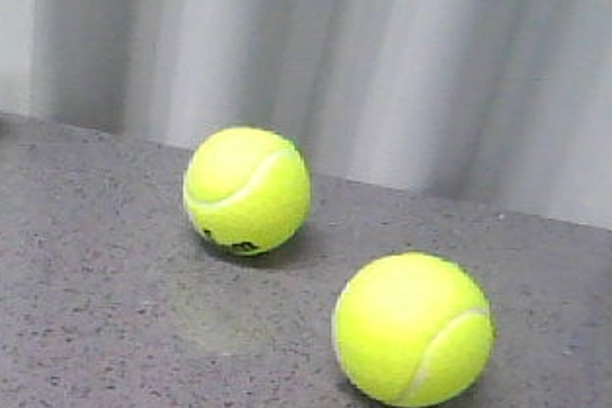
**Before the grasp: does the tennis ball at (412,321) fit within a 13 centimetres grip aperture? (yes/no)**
yes

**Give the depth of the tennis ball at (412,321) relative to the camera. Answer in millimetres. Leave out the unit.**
391

